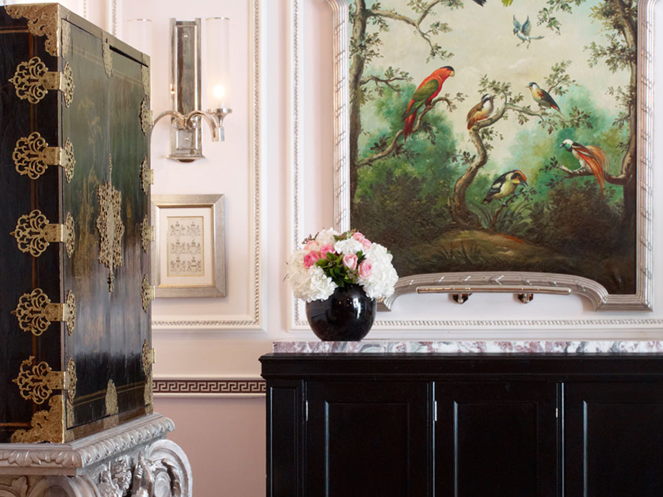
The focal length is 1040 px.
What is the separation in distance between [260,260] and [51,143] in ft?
8.34

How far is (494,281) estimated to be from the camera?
17.1ft

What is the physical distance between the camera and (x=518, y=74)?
5.26 m

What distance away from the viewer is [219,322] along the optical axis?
5.35 m

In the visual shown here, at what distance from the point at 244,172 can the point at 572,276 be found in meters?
1.74

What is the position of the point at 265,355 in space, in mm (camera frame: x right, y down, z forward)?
(-284, 462, 4483)

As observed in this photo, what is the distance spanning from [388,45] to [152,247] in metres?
1.60

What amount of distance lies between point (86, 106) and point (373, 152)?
2.39m

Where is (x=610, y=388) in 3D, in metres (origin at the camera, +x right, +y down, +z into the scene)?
(1.17, 0.59, 4.42)

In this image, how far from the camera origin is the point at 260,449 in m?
5.39

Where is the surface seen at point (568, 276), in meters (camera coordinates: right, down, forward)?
(1.18, 0.14, 5.20)

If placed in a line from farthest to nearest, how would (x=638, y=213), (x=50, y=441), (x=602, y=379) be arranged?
(x=638, y=213) > (x=602, y=379) > (x=50, y=441)

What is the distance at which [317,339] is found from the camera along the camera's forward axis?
5301 millimetres

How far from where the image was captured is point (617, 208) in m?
5.21

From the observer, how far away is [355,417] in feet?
14.7

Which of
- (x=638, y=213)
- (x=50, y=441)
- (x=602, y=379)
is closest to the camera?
(x=50, y=441)

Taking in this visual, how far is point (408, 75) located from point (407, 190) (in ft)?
1.90

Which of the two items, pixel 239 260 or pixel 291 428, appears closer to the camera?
pixel 291 428

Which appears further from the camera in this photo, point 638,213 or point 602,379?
point 638,213

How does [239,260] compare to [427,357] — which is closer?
[427,357]

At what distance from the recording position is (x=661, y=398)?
4412 mm

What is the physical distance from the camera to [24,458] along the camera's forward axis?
278 cm

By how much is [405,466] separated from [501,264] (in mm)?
1272
